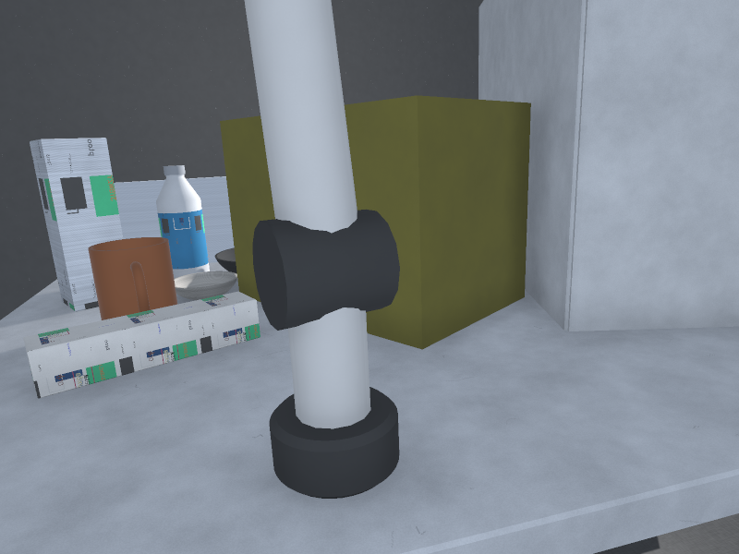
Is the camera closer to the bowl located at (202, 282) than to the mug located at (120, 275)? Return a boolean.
False
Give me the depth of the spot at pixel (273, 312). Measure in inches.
About 10.3 inches from the camera.
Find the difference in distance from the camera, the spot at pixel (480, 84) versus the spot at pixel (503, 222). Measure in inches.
Roughly 13.2 inches.
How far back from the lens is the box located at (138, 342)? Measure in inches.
Estimated at 17.3 inches.
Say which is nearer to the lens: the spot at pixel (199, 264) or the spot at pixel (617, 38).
The closer one is the spot at pixel (617, 38).
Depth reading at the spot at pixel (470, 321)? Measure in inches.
About 20.4 inches.
